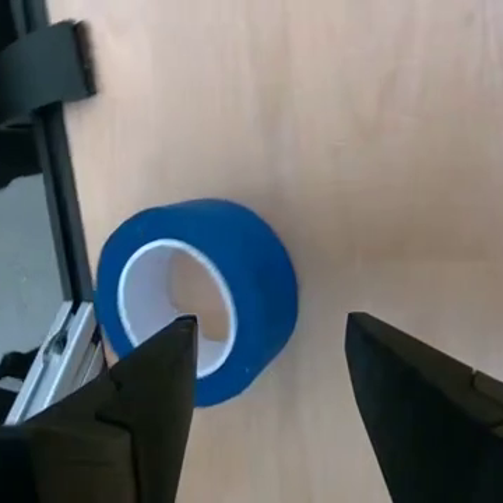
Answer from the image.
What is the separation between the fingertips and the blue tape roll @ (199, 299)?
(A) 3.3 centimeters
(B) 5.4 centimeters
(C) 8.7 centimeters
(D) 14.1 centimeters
B
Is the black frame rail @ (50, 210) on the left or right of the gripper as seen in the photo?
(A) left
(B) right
A
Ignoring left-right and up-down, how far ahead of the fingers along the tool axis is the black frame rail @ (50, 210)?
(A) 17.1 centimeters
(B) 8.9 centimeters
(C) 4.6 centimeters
B
